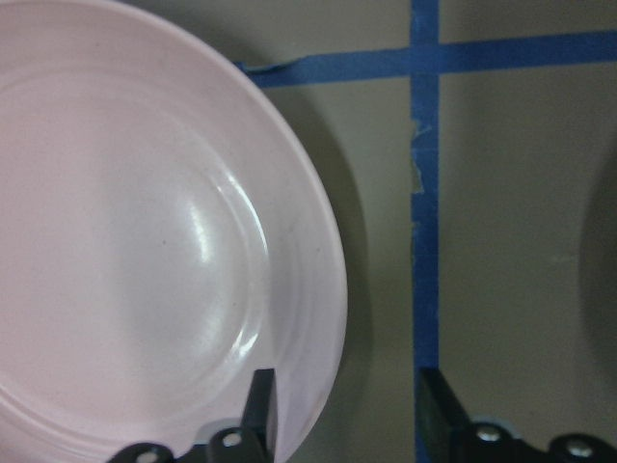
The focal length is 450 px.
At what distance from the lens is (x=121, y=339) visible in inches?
7.40

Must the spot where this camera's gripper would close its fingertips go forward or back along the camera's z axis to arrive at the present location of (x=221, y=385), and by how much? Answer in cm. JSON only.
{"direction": "forward", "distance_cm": 2.7}

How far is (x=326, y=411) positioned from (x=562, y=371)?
94 mm

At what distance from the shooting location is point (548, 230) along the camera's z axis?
160mm

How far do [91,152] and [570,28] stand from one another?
0.174 meters

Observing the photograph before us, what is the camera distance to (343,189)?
0.538 ft

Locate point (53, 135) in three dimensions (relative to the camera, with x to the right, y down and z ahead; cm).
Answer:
(-9.9, -3.6, 17.0)

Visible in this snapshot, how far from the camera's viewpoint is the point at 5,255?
0.605 ft

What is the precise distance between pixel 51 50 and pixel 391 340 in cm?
16.4

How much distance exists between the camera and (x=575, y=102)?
14.9cm

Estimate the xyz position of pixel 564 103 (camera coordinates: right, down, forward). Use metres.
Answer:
(0.085, -0.043, 0.150)

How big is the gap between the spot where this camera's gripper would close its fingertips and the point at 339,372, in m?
0.021

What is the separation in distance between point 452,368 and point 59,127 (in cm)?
17.8

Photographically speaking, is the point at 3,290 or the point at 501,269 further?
the point at 3,290

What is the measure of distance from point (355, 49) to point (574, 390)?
0.501 ft

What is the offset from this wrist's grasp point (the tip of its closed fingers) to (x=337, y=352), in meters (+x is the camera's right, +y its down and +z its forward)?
(-0.003, -0.013, 0.005)

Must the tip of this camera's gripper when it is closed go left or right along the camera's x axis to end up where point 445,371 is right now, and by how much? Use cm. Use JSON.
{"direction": "right", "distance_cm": 4.1}

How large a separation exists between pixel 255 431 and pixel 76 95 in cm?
13.3

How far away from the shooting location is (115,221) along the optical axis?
176 millimetres

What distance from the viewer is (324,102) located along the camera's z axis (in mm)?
158

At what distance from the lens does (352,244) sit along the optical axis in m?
0.168

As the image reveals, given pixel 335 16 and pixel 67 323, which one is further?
pixel 67 323

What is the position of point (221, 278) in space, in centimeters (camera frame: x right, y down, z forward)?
(-3.6, 1.9, 17.7)

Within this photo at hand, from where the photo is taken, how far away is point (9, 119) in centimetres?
17.0

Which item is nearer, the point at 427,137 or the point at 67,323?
the point at 427,137
